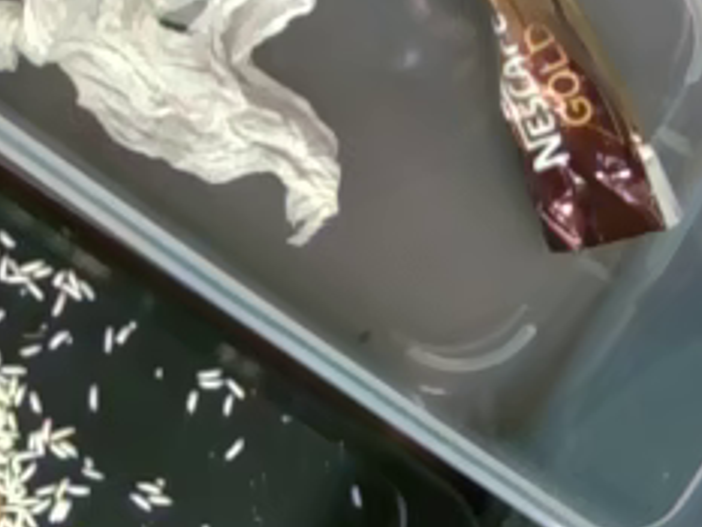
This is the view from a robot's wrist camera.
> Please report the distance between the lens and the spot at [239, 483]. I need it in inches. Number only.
11.2
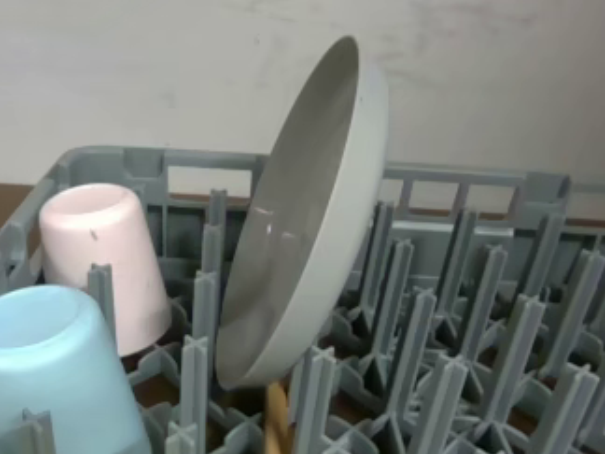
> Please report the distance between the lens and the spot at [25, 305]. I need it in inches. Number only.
9.3
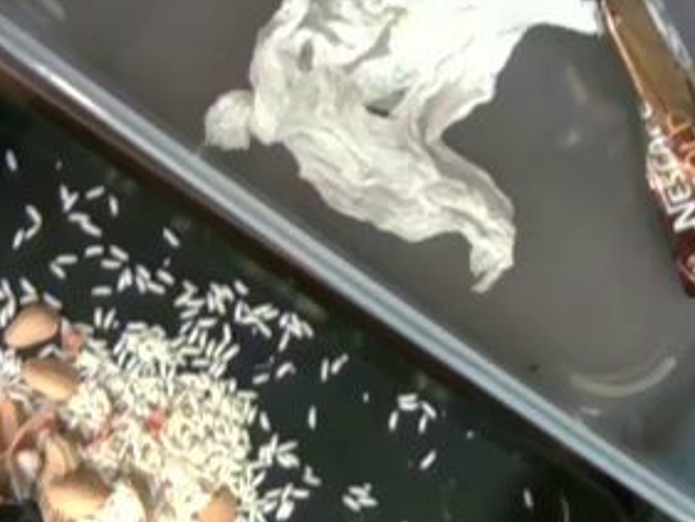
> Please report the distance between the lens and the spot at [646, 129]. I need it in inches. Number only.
10.3
